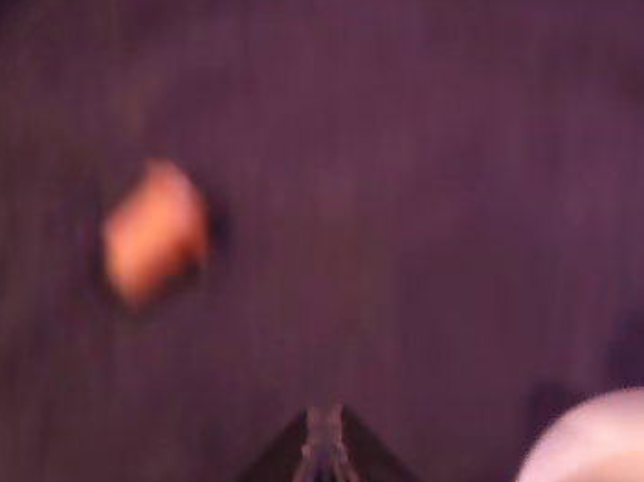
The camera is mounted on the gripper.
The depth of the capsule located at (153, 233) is 284 mm.
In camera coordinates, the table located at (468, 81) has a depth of 353 mm.
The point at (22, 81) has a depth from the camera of 339 mm.
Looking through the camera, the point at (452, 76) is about 355 mm away.
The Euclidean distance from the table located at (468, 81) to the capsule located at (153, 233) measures 153 mm.
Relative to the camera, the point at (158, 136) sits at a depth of 329 mm.
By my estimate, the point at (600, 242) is 314 mm from the camera.
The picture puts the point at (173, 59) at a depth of 351 mm.
